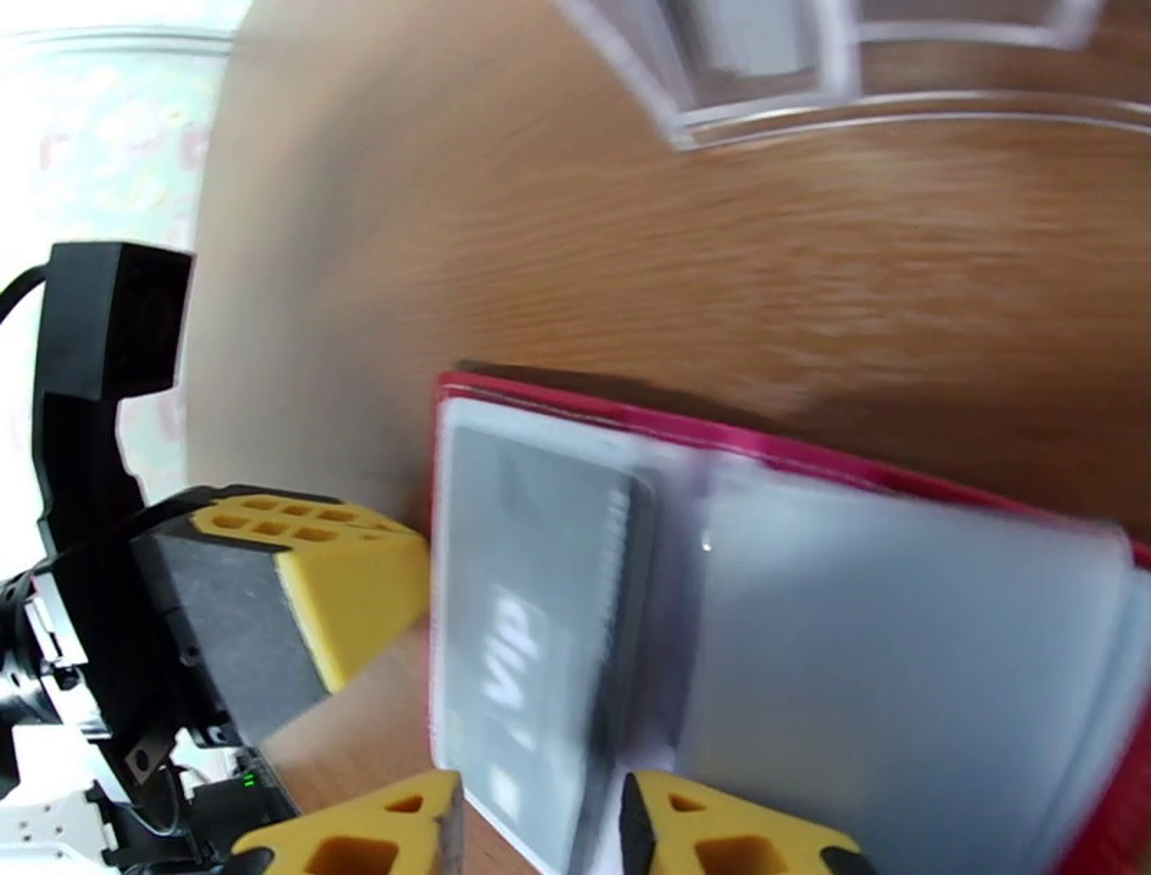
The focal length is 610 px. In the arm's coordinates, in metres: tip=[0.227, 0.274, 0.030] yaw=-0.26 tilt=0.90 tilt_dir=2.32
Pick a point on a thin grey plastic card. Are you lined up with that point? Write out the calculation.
Thin grey plastic card: at (525, 632)
Going straight down, the gripper lands at: (633, 748)
Error right in the picture: about -0.026 m
Error up in the picture: about 0.017 m
Picture right, in the arm's axes = (cos(yaw), sin(yaw)) = (cos(-0.26), sin(-0.26)) = (0.966, -0.257)
Picture up, in the arm's axes = (-sin(yaw), cos(yaw)) = (0.257, 0.966)
Move = error right * picture right + error up * picture up = -0.026 * (0.966, -0.257) + 0.017 * (0.257, 0.966) = (-0.021, 0.023) m
Target = tip + move = (0.227, 0.274) + (-0.021, 0.023) = (0.206, 0.297) m
Length of the move = sqrt((-0.021)^2 + 0.023^2) = 0.031 m
Lined up (within 0.02 m)? 0.031 >= 0.02, so no
